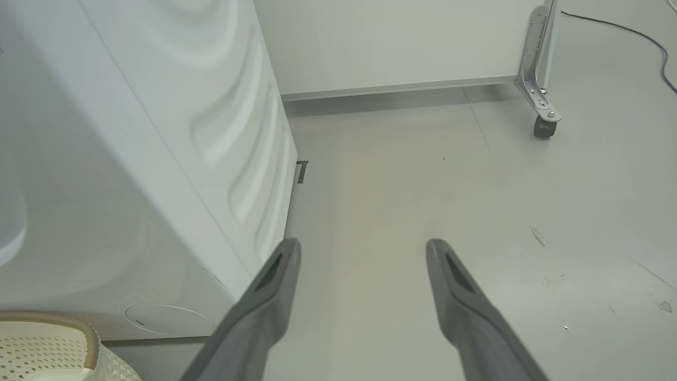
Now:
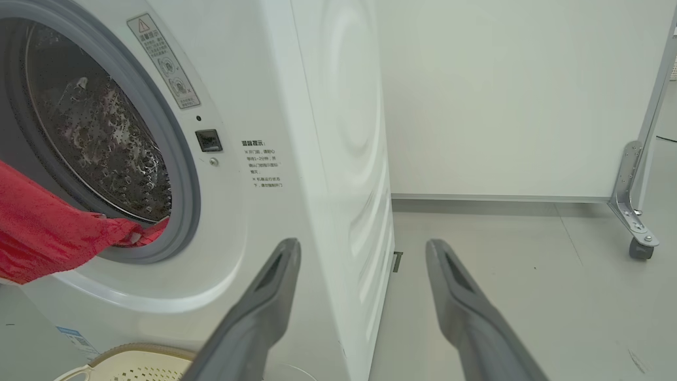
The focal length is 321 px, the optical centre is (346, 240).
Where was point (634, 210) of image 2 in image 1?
[540, 88]
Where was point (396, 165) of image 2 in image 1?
[285, 55]
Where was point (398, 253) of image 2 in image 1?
[302, 162]
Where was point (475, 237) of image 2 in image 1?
[383, 135]
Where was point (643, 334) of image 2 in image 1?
[544, 212]
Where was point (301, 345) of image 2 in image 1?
[164, 282]
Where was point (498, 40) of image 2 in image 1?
out of view
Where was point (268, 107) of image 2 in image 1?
out of view
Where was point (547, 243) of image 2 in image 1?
[456, 133]
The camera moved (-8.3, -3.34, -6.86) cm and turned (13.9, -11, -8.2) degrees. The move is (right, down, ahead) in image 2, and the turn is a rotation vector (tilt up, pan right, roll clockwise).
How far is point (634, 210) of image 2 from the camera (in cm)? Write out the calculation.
In image 1: (540, 88)
Lens distortion: too large to triangulate
Depth: about 81.3 cm
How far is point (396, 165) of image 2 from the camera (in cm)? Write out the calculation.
In image 1: (285, 55)
Lens distortion: small
With the camera's turn undone = (285, 55) rotated by (-13.9, 11, 8.2) degrees = (369, 147)
Disparity in x = 369 - 396 = -27 px
Pixels from centre = 369 - 346 = 23 px
Depth = (focal length * move right - pixels from centre * move ahead) / disparity = (321 * (-8.3) - 23 * (-6.86)) / (-27) = (-2664.3 - (-157.78)) / (-27) = -2506.52 / (-27) = 92.8 cm
